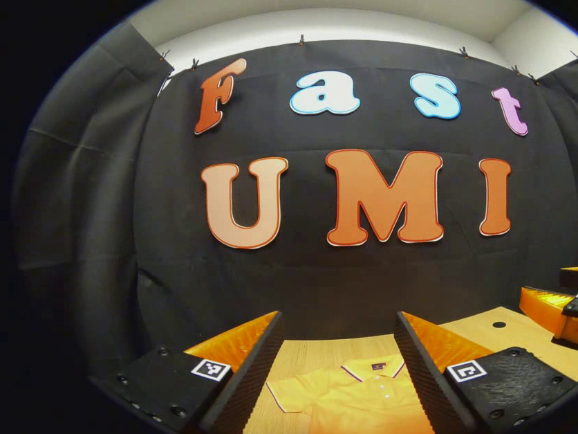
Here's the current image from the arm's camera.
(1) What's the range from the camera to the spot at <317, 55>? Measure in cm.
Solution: 58.3 centimeters
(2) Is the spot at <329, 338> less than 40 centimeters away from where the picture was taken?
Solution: nope
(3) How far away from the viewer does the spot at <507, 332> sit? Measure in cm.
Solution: 31.0 centimeters
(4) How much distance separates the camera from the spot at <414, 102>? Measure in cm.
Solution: 52.0 centimeters
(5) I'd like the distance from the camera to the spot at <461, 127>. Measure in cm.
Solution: 48.2 centimeters
